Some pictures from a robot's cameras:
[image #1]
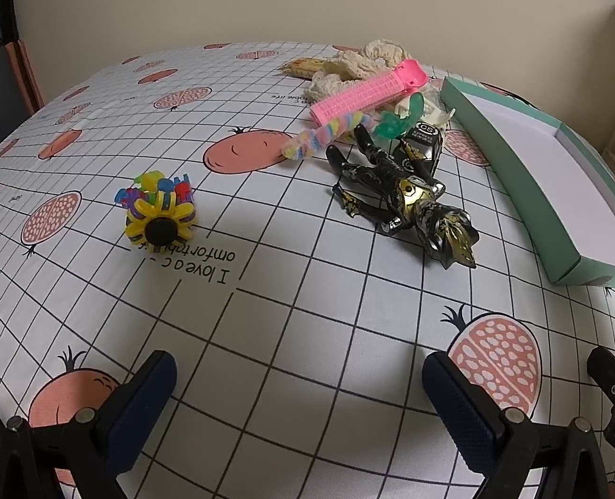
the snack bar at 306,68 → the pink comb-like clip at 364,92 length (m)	0.14
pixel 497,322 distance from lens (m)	0.12
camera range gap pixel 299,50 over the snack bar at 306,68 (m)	0.14
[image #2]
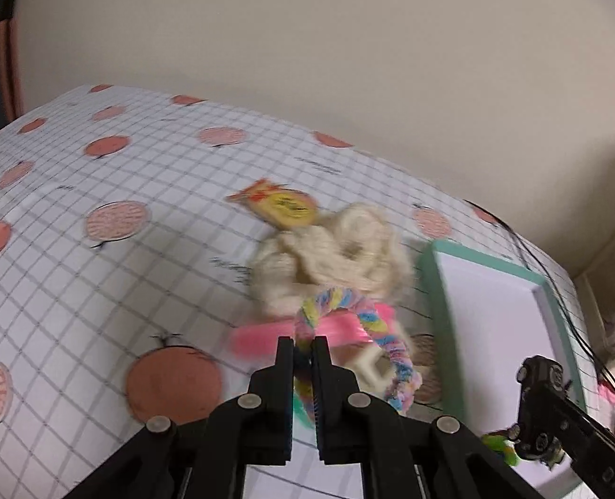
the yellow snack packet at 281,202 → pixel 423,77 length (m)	0.35
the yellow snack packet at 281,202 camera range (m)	0.27
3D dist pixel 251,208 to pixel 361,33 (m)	0.36
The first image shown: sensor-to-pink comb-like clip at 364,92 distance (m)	0.21
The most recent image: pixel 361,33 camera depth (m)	0.38
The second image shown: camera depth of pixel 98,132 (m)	0.35
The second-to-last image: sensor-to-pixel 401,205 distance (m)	0.14
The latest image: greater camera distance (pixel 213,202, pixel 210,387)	pixel 213,202
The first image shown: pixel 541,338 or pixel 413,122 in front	pixel 541,338
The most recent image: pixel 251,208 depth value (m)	0.30
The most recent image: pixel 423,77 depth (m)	0.39
